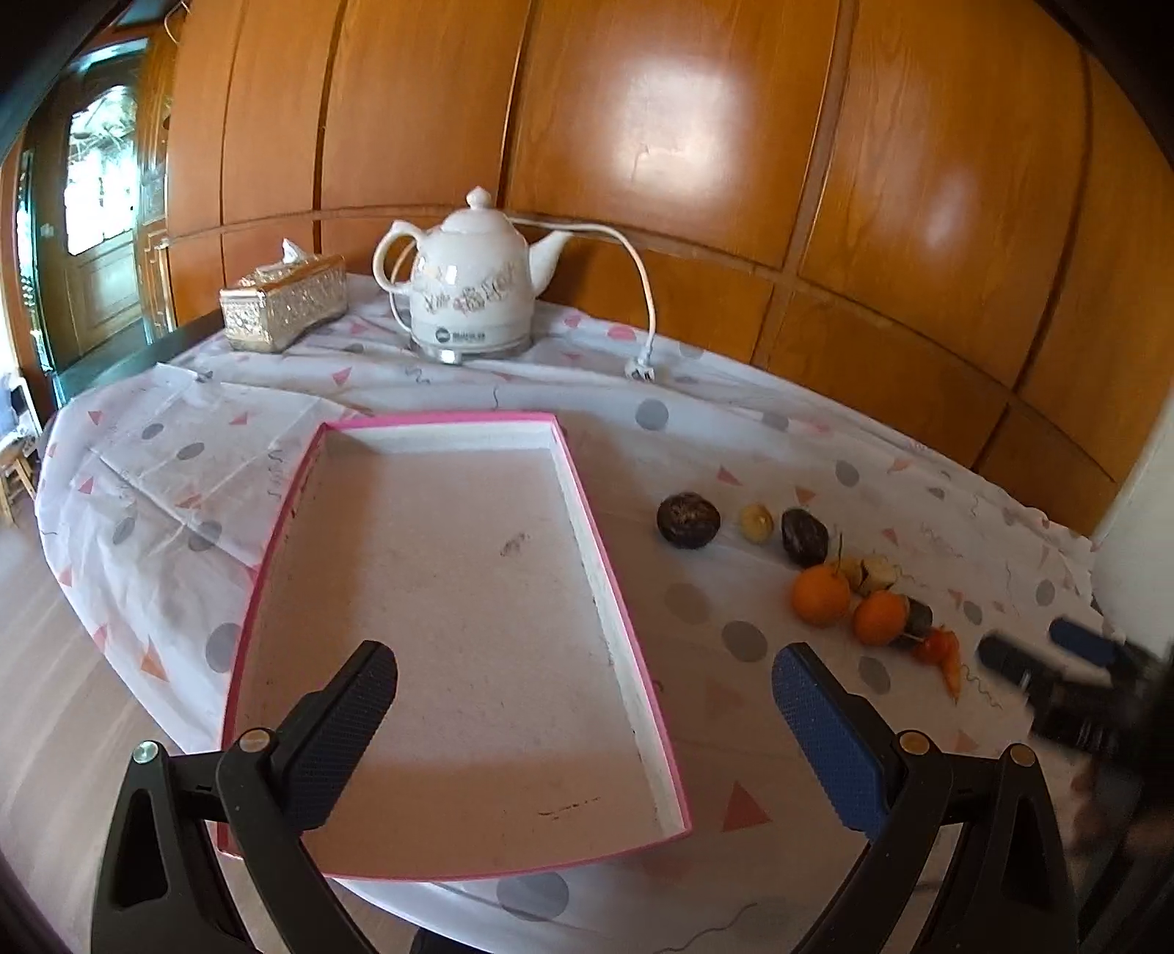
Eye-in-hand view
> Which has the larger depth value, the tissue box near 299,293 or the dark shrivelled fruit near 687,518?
the tissue box
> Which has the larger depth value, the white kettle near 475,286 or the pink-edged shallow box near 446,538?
the white kettle
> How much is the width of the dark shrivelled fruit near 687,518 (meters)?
roughly 0.041 m
